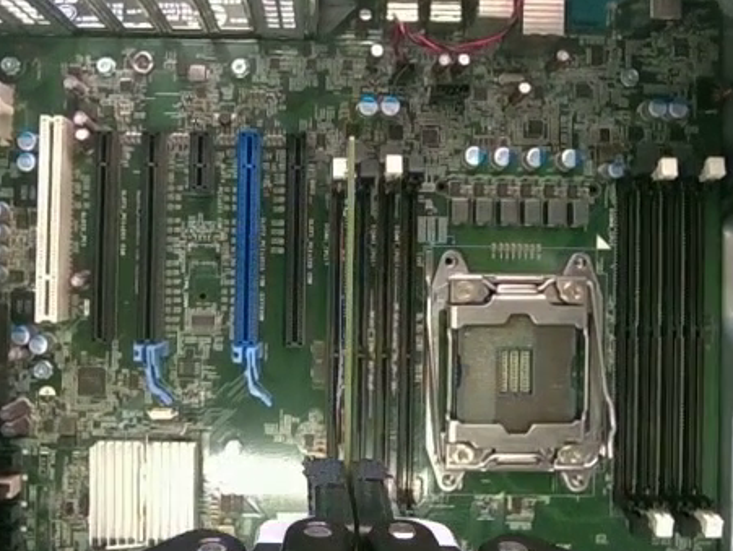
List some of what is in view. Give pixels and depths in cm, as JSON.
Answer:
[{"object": "green motherboard", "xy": [202, 90], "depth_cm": 27.0}, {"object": "ram", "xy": [350, 299], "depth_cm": 26.4}, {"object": "processor socket", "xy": [511, 364], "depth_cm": 28.3}]

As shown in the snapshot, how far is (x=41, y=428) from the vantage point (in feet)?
0.880

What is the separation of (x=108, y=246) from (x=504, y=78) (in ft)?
0.607

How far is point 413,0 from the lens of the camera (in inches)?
10.28

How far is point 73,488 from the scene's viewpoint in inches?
10.64

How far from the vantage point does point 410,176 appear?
0.265 m

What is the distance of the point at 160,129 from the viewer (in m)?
0.269

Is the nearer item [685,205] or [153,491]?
[153,491]

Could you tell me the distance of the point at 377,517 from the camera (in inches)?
4.42

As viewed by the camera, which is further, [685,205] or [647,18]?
[685,205]

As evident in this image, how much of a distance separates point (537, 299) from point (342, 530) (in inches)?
7.57

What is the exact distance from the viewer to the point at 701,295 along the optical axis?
0.287 metres

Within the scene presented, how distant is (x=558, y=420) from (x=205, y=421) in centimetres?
15.2

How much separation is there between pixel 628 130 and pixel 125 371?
0.243m

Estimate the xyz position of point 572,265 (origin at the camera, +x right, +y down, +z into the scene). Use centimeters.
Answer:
(8.9, -0.5, 28.6)

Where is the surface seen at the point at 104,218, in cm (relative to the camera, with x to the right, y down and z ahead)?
(-11.0, -2.4, 26.0)

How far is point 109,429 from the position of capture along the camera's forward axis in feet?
0.889
